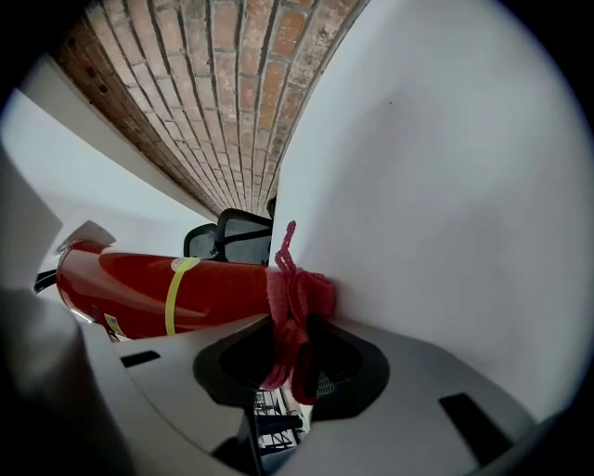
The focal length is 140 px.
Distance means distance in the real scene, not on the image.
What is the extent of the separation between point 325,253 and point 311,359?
0.10 meters

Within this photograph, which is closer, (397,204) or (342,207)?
(397,204)

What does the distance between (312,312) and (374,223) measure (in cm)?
7.8

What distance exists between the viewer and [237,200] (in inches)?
47.71

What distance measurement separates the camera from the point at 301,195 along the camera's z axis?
0.24m

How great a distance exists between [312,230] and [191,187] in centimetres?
119.4

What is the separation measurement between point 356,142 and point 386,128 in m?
0.04

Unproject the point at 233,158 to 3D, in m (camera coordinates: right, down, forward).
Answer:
(-0.284, -0.404, 0.564)

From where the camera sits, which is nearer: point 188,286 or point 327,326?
point 327,326

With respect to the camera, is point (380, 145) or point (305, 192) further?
point (305, 192)

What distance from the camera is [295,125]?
36.4 centimetres

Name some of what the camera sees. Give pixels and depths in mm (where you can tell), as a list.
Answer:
- extinguisher (158,288)
- cloth (297,293): 98 mm

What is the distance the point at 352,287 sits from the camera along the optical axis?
0.10 metres

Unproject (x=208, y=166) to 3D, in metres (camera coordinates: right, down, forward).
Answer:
(-0.465, -0.424, 0.632)

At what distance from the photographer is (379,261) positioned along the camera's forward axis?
0.256ft

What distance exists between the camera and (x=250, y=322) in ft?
0.27

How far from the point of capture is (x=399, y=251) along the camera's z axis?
0.07m

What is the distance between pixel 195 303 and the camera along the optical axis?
0.11m
